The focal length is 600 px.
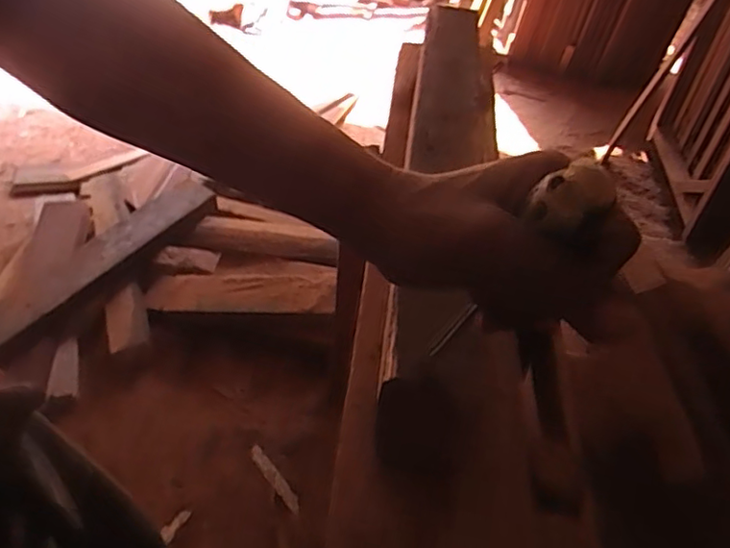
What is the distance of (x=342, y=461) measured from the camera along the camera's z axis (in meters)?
0.479

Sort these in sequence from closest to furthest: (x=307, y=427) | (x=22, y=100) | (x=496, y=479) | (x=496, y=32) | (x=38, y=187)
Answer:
(x=496, y=479)
(x=307, y=427)
(x=38, y=187)
(x=22, y=100)
(x=496, y=32)

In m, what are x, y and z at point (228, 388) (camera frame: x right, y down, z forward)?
(-0.306, 0.256, 1.341)

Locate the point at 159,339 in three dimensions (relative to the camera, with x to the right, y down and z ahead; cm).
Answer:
(-46.9, 15.1, 137.5)

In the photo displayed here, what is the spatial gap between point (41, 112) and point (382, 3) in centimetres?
146.2

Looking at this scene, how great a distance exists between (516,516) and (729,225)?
131.8 cm

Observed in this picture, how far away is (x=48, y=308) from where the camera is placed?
1.264 m

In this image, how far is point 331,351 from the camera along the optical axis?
1310 millimetres

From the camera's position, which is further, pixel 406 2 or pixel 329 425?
pixel 406 2

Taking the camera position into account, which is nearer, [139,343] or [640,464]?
[640,464]

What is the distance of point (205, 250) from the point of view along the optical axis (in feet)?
5.251

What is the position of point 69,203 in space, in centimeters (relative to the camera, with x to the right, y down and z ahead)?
(-76.7, -18.3, 155.9)

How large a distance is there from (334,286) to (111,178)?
2.604ft

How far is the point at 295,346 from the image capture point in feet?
4.373

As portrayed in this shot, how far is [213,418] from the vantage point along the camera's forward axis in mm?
1288

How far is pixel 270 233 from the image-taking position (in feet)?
4.988

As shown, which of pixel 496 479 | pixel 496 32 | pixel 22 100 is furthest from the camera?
pixel 496 32

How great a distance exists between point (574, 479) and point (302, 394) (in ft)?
2.863

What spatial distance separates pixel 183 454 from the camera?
1.232 metres

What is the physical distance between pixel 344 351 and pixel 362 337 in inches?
29.19

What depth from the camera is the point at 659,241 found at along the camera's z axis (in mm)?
1595

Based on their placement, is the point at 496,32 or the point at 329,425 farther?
the point at 496,32

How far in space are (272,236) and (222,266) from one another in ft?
0.476
